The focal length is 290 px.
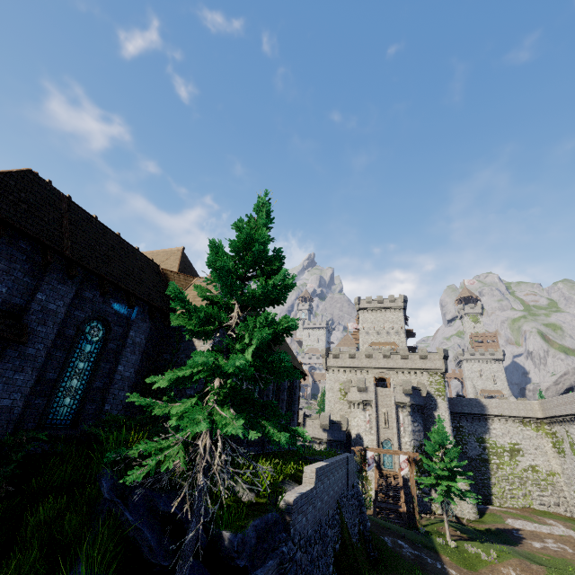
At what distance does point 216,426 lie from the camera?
587 cm

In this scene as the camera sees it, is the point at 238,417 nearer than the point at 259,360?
Yes

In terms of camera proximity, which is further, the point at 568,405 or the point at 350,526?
the point at 568,405

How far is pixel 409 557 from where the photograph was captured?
21672 mm

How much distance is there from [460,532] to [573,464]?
79.0 ft

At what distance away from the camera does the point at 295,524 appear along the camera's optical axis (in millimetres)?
9070

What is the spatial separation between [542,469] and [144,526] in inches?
2480

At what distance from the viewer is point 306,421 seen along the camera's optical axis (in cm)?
4359

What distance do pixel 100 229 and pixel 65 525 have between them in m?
11.0

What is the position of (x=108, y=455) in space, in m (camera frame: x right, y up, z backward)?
(-3.40, -3.18, -5.45)

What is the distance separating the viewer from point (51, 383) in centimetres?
959

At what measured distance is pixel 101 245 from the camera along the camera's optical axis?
1223 cm

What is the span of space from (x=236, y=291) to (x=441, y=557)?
100 feet

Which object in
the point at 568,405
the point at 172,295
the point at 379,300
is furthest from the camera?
the point at 379,300

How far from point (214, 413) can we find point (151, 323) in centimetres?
927

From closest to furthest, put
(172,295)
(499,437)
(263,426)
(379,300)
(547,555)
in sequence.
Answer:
(263,426) → (172,295) → (547,555) → (499,437) → (379,300)

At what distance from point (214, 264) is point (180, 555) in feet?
19.4

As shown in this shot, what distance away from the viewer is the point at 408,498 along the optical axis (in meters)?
39.6

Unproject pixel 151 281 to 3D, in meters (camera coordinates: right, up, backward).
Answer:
(-6.89, 0.30, -14.56)

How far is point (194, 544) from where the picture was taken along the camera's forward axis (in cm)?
589

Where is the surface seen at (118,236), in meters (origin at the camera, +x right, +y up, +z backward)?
(-8.33, 2.50, -14.13)

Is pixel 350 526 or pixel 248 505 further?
pixel 350 526

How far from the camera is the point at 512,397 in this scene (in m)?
77.9
